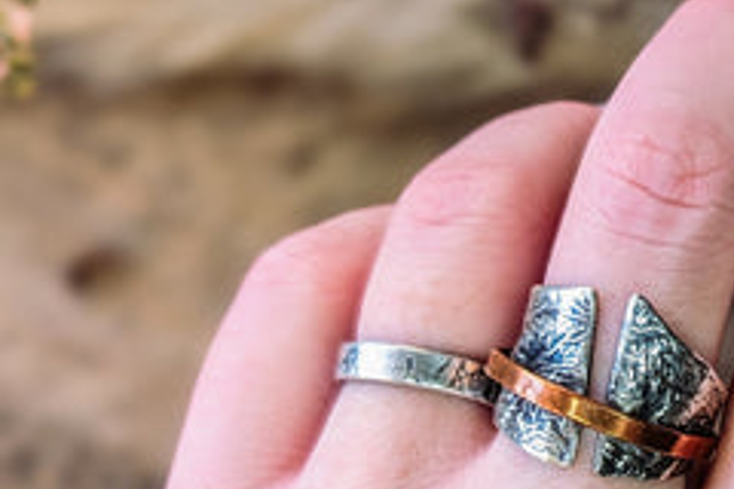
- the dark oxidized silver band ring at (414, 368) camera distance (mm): 275
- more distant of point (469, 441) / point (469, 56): point (469, 56)
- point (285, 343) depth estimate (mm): 289
